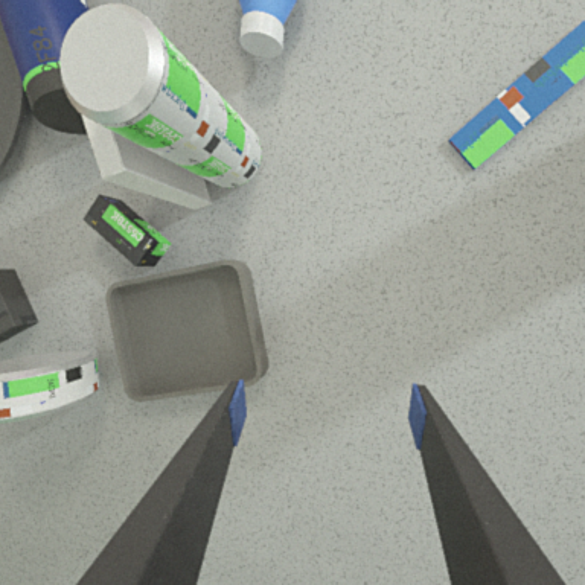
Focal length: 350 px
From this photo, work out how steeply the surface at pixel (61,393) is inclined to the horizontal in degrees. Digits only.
70
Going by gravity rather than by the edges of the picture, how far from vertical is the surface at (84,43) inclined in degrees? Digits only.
90
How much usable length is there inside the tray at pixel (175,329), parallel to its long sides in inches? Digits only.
4.6
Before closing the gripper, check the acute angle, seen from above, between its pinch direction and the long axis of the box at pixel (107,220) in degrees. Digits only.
38
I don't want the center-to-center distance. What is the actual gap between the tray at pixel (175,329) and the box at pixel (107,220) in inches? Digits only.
0.3
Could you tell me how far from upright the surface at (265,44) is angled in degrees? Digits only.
0
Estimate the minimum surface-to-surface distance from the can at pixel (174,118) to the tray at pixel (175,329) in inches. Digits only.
2.3
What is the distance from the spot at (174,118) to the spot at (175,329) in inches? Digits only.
7.2
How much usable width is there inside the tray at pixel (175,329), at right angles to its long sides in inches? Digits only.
3.7
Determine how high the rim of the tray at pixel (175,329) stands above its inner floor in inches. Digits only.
0.5
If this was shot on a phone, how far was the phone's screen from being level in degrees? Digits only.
15
